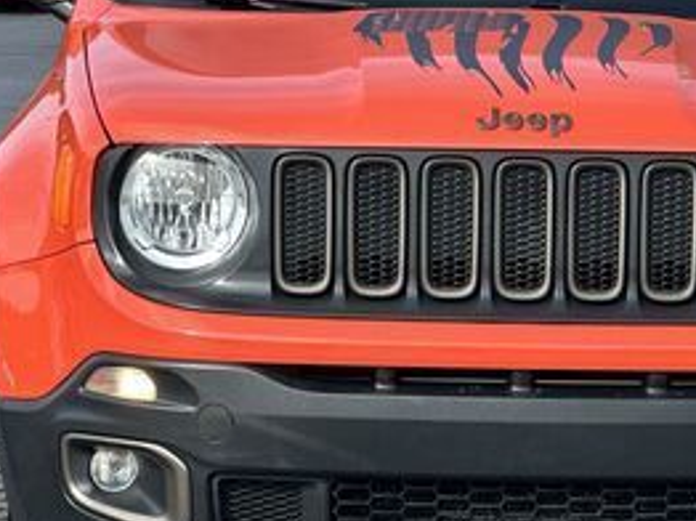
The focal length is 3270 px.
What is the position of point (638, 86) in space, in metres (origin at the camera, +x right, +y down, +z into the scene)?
(0.47, -0.28, 5.32)

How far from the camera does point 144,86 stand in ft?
17.8

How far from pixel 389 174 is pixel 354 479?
49 cm

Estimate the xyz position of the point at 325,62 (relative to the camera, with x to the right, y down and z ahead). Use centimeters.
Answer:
(-4, -33, 551)

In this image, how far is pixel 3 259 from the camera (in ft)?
17.9

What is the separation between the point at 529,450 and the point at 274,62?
2.88ft

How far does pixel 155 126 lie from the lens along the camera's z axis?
5286 millimetres

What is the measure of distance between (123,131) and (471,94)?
1.86 ft

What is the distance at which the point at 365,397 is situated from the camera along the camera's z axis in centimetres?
509

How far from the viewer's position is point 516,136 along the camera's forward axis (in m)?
5.17

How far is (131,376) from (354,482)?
0.40 meters

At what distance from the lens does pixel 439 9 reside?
5996 mm

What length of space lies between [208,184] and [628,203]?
0.68 meters

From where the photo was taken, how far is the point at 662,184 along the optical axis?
5193mm

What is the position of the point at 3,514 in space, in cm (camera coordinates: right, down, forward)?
(-60, 44, 572)

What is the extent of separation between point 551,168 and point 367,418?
0.50 metres

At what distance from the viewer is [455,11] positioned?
5921 millimetres

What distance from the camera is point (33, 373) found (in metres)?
5.35
